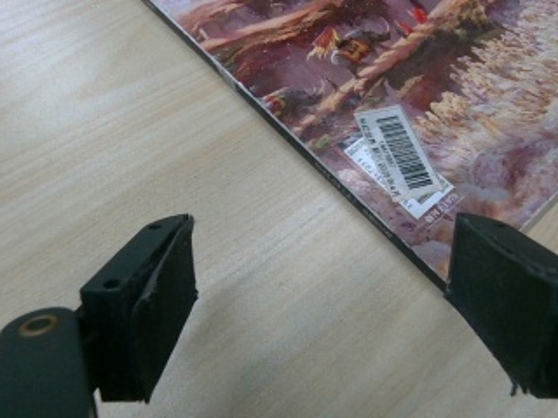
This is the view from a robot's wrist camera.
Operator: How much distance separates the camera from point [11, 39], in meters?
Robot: 0.175m
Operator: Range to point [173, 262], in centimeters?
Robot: 8.2cm
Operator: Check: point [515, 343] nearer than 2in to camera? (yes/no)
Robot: No
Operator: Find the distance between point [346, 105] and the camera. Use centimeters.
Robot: 15.1cm
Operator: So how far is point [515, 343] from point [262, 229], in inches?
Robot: 3.2in
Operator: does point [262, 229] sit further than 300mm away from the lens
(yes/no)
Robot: No
